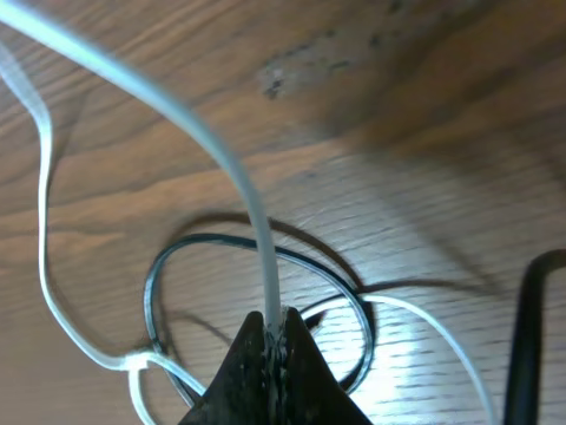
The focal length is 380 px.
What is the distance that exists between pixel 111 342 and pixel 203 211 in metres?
0.10

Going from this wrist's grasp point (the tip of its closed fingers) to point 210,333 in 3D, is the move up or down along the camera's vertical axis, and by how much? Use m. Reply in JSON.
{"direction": "down", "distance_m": 0.027}

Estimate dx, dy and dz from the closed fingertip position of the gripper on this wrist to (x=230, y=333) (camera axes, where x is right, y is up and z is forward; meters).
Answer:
(-0.021, -0.025, 0.092)

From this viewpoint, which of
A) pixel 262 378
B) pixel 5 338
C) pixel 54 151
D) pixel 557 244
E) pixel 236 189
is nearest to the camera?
pixel 262 378

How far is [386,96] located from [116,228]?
14.8 cm

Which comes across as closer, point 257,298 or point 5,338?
point 257,298

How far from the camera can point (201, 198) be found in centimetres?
17.8

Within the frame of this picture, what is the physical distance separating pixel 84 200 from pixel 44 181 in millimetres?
31

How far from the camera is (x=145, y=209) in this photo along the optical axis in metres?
0.19

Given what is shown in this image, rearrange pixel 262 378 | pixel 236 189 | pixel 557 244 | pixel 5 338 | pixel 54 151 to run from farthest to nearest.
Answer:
pixel 5 338 > pixel 54 151 > pixel 236 189 > pixel 557 244 > pixel 262 378

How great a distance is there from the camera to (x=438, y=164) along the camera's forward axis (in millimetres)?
143

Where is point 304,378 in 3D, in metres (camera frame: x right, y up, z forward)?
(0.004, -0.028, 0.065)

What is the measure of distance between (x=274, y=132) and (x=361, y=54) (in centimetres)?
4.5

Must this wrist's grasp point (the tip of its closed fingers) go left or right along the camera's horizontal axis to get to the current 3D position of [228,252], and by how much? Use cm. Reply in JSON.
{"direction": "left", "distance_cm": 2.1}

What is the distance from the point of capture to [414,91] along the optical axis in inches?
5.53

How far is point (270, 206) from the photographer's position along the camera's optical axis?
0.549 ft

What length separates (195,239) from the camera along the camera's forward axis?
18.3cm

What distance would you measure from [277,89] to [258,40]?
0.069ft

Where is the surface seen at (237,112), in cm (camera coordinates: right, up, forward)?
(-2.0, 4.3, 16.4)

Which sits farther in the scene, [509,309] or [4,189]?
[4,189]

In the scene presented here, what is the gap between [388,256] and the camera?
0.15 meters

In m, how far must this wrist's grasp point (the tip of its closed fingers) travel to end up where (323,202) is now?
0.08

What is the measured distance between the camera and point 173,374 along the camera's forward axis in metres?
0.20

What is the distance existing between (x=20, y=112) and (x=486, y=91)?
0.752 ft

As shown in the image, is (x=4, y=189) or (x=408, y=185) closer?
(x=408, y=185)

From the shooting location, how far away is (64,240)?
21.3 centimetres

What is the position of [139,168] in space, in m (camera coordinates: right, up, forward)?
(-0.071, 0.022, 0.187)
